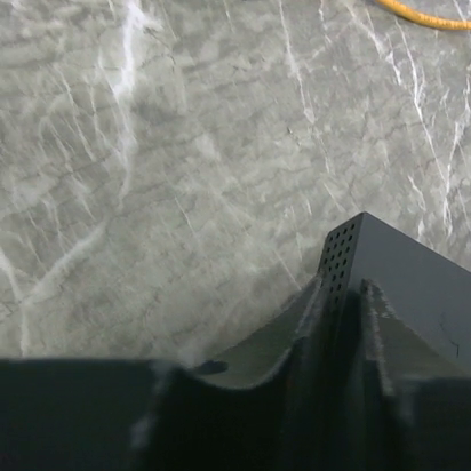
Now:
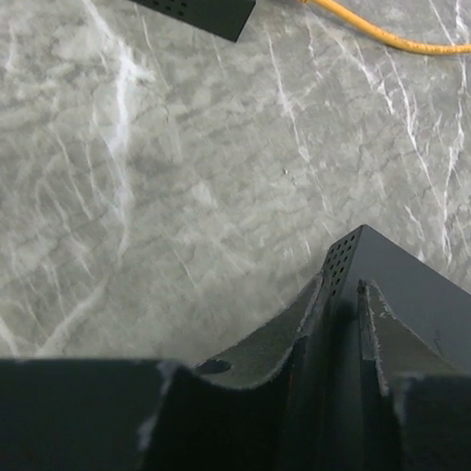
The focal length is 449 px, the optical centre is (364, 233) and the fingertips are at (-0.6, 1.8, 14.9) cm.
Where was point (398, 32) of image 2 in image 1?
[409, 4]
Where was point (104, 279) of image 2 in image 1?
[104, 220]
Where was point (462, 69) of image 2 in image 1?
out of view
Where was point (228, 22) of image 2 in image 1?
out of view
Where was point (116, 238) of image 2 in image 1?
[118, 181]
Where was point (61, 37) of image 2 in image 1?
out of view
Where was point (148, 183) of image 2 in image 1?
[151, 131]
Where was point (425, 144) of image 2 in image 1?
[431, 117]
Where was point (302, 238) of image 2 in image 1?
[303, 197]
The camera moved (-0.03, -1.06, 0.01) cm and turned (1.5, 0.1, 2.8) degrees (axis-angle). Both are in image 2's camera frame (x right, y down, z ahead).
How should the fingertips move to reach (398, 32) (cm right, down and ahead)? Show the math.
Match in image 1: (409, 4)
Lens distortion: small, but the point shifts too little to triangulate reliably
Depth: about 29.0 cm
Right of the camera = (x - centre x) * depth / focal length = (398 - 364) * 29.0 / 449 = 2.2 cm
Down from the camera = (y - centre y) * depth / focal length = (32 - 233) * 29.0 / 449 = -13.0 cm
From the fingertips = (right, down, depth) - fingertips = (2.2, -13.0, 29.0) - (-0.6, 1.8, 14.9) = (2.8, -14.8, 14.1) cm
Would closing now pinch that exact spot? no
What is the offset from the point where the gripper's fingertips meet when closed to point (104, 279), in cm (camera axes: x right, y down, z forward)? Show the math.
Match in image 1: (104, 220)
Lens distortion: small
Without the rotation = (104, 220) rotated by (-1.5, -0.1, -2.8) degrees = (103, 244)
Disparity in y = 244 - 279 = -35 px
Pixels from centre = 244 - 233 = 11 px
Depth = (focal length * move down - pixels from centre * move ahead) / disparity = (449 * (-1.06) - 11 * 0.01) / (-35) = (-475.94 - 0.11) / (-35) = -476.05 / (-35) = 13.6 cm
Right of the camera = (x - centre x) * depth / focal length = (104 - 364) * 13.6 / 449 = -7.9 cm
Down from the camera = (y - centre y) * depth / focal length = (279 - 233) * 13.6 / 449 = 1.4 cm
From the fingertips = (right, down, depth) - fingertips = (-7.9, 1.4, 13.6) - (-0.6, 1.8, 14.9) = (-7.3, -0.4, -1.3) cm
Would closing now pinch that exact spot? no
